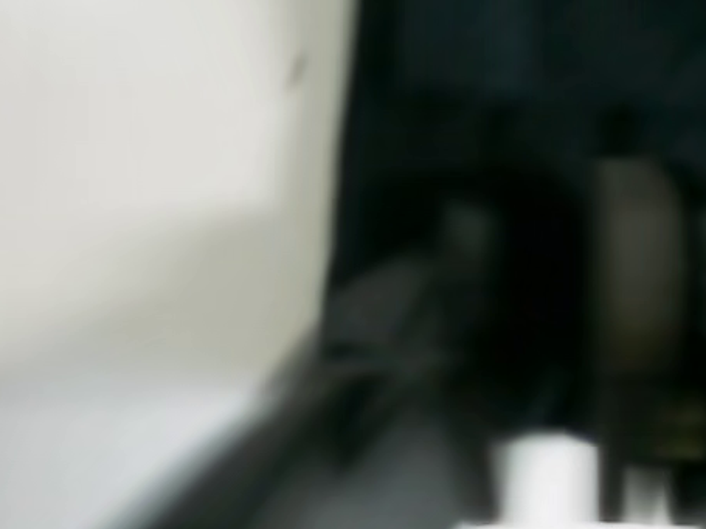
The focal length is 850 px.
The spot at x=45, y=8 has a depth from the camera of 6 inches.
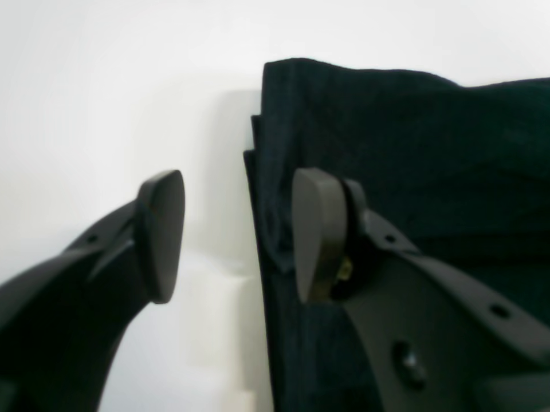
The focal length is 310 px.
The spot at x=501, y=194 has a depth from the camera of 7 inches.
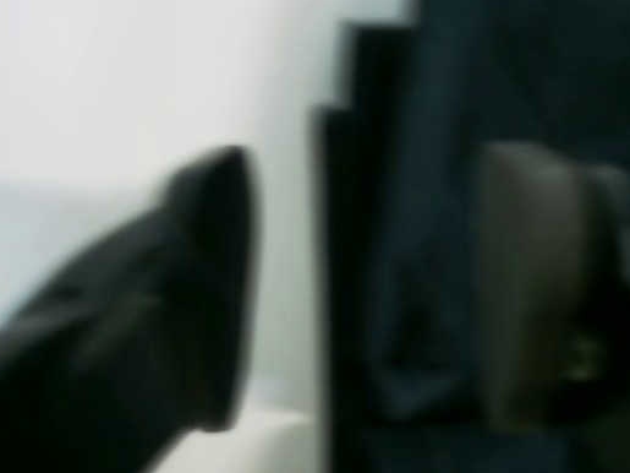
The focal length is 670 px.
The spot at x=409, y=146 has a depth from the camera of 5 inches.
